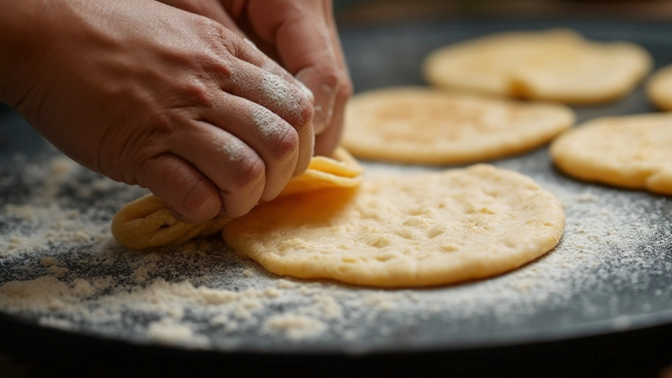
By my estimate, the uncooked flatbread @ (405, 230) is five hundred thirty-five millimetres from the camera.
In camera coordinates, the spot at (242, 226) has a depth of five hundred forty-five millimetres.
The 3D distance between the uncooked flatbread @ (405, 230) and the spot at (476, 266) comes to fifty-one millimetres.
The spot at (261, 119) lies at a distance from the spot at (389, 283) of about eighty-five millimetres.
Relative to the camera, the spot at (476, 266) sits at a depth of four hundred ninety-four millimetres.
